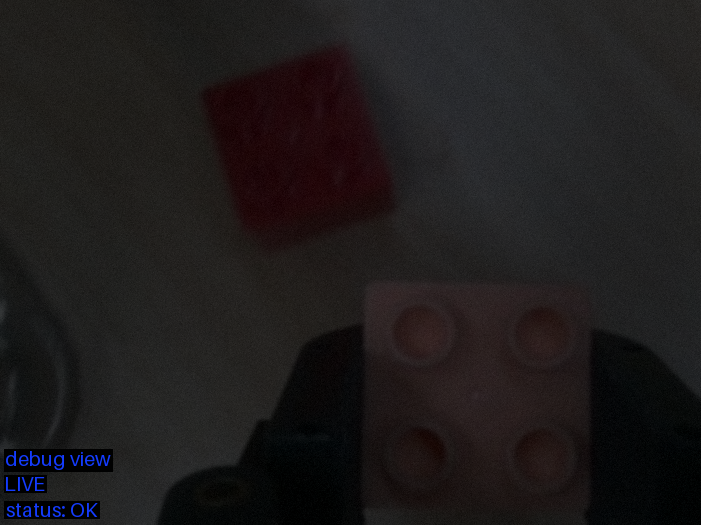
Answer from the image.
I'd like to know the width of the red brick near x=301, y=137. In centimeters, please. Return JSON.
{"result_cm": 3.1}
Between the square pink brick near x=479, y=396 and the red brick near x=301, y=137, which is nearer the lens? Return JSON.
{"result": "square pink brick"}
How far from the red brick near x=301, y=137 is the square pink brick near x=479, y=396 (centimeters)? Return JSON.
{"result_cm": 6.7}
